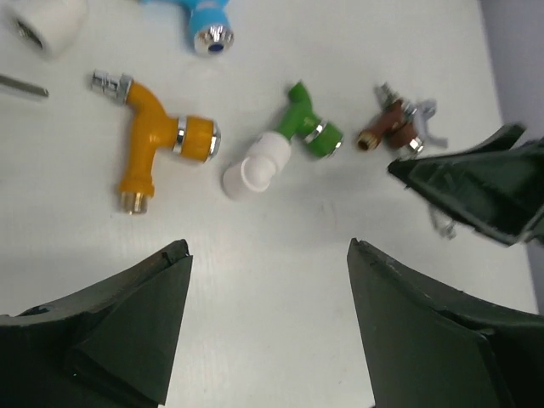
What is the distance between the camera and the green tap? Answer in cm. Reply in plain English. Maybe 35.2 centimetres.
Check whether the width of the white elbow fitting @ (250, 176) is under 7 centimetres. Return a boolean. true
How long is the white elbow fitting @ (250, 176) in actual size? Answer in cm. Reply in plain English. Probably 7.6 centimetres.
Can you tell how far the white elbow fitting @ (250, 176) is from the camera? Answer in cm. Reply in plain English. Looks like 29.8 centimetres.
